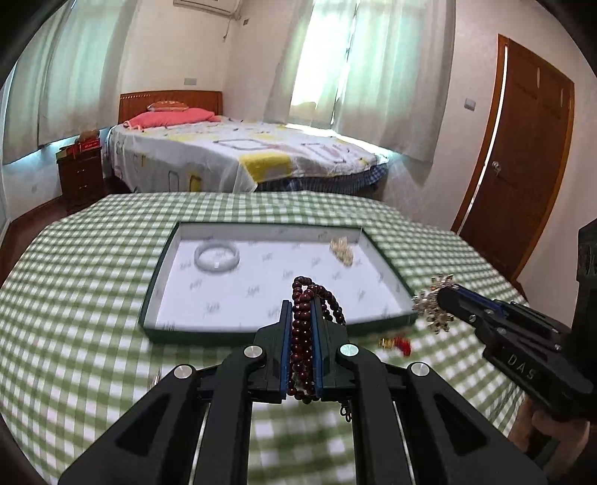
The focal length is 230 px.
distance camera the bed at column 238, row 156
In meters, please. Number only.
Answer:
0.623
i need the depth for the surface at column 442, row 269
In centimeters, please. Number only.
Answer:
42.2
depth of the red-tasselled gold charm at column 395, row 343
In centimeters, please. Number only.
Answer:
24.7
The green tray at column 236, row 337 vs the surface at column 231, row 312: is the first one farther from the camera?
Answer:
no
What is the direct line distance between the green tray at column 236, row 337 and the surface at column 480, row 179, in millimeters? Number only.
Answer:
1906
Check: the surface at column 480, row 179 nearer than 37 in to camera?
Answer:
no
